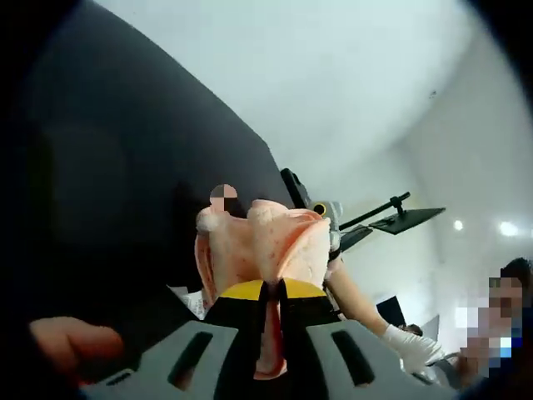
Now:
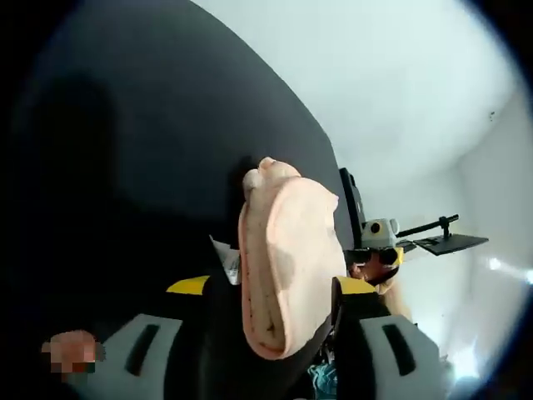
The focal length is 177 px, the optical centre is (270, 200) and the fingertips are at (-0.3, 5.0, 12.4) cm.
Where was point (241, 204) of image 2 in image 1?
[192, 234]
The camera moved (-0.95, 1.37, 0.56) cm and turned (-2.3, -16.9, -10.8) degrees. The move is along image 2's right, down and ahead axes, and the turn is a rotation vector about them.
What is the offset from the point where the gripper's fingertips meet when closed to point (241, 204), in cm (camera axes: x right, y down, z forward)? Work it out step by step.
Match in image 1: (192, 234)
Lens distortion: too large to triangulate
Depth: about 16.4 cm
Right of the camera = (x - centre x) * depth / focal length = (241 - 270) * 16.4 / 177 = -2.7 cm
Down from the camera = (y - centre y) * depth / focal length = (204 - 200) * 16.4 / 177 = 0.4 cm
Offset = (right, down, depth) - fingertips = (-2.7, 0.4, 16.4) - (-0.3, 5.0, 12.4) = (-2.4, -4.6, 4.0) cm
Between the fingers? no
